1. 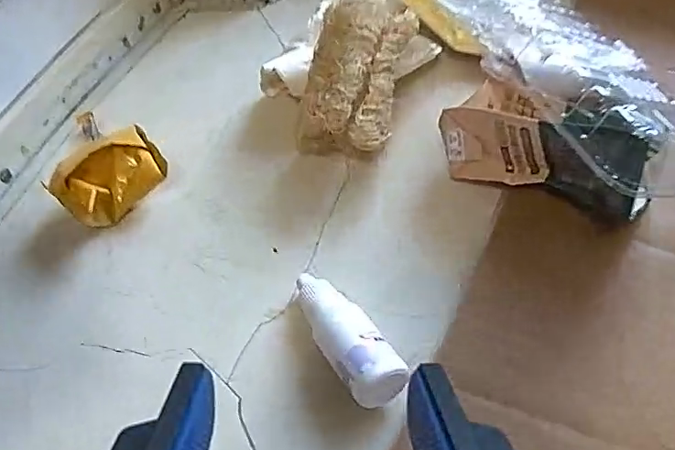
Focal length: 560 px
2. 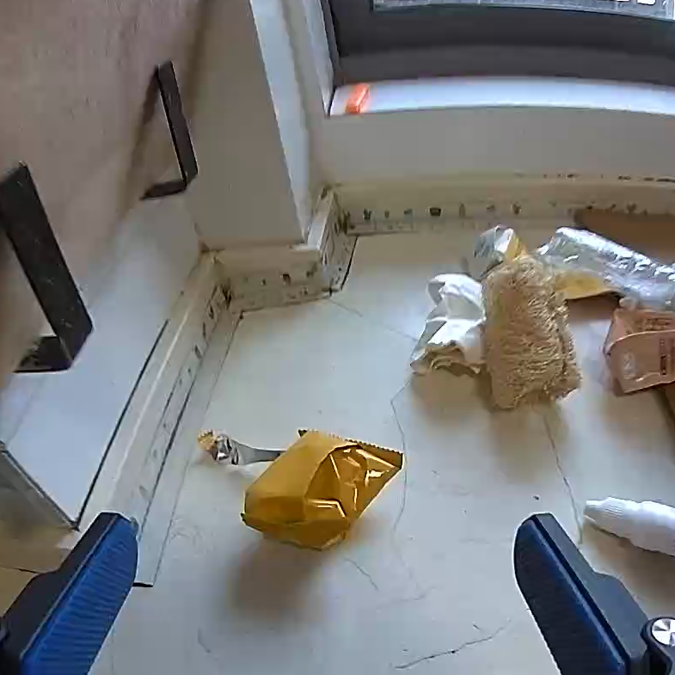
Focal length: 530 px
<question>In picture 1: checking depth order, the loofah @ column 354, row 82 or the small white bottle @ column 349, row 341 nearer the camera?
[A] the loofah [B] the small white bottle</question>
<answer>B</answer>
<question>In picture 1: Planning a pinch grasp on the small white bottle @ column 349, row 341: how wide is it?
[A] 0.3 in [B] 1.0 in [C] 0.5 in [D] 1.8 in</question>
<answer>B</answer>
